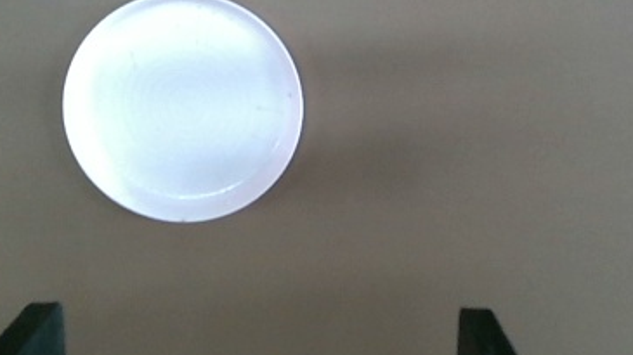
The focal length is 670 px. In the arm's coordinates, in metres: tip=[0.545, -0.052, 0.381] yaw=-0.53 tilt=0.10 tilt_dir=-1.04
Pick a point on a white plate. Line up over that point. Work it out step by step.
White plate: at (181, 85)
Spot straight below the gripper: (251, 76)
Error right in the image ≈ -0.056 m
Error up in the image ≈ -0.006 m
Image right, in the arm's axes = (cos(yaw), sin(yaw)) = (cos(-0.53), sin(-0.53)) = (0.863, -0.506)
Image up, in the arm's axes = (-sin(yaw), cos(yaw)) = (0.506, 0.863)
Move = error right · image right + error up · image up = -0.056 · (0.863, -0.506) + (-0.006) · (0.506, 0.863) = (-0.051, 0.023) m
New position = tip + move = (0.545, -0.052) + (-0.051, 0.023) = (0.494, -0.029) m
Length of the move = √((-0.051)² + 0.023²) = 0.056 m
Already lined up (within 0.02 m)? 0.056 ≥ 0.02, so no
